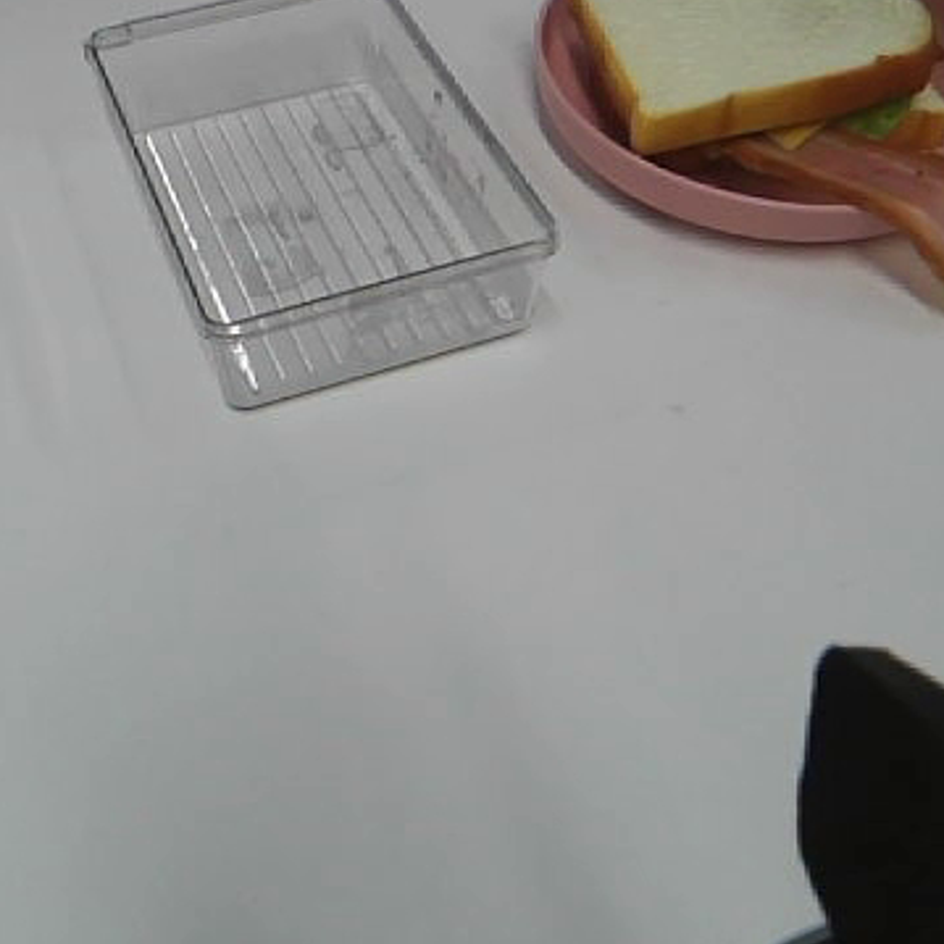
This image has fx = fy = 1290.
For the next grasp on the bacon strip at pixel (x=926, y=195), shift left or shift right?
right
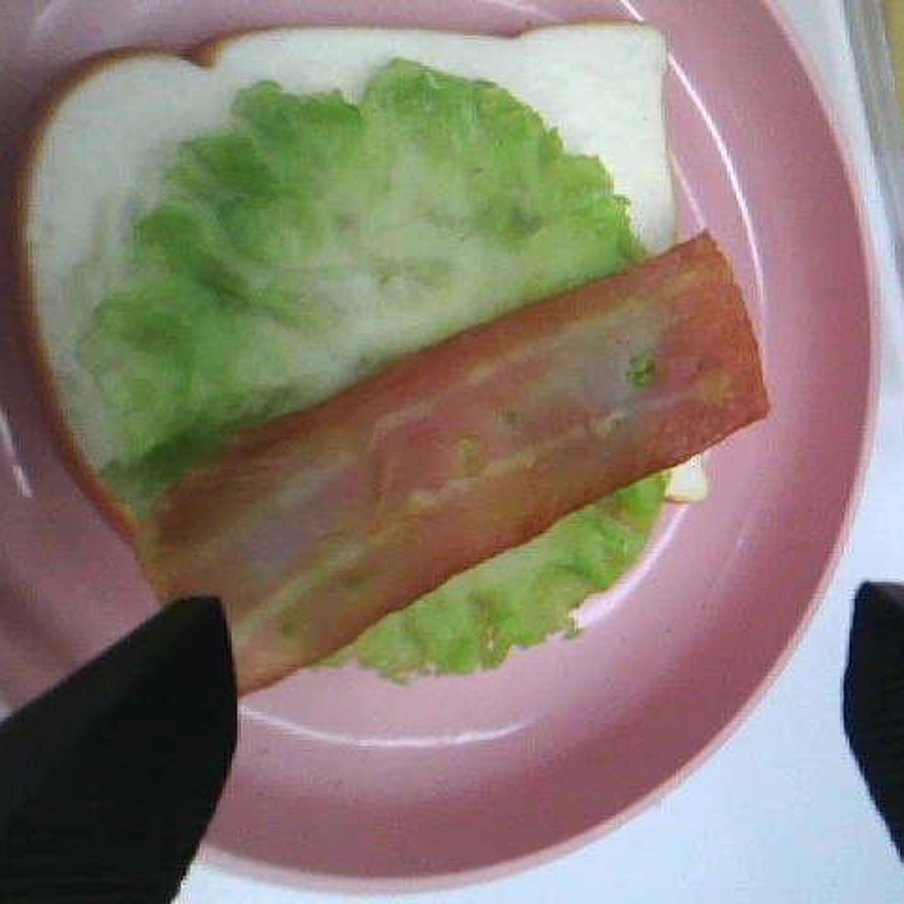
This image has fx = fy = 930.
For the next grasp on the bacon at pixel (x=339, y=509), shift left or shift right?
left
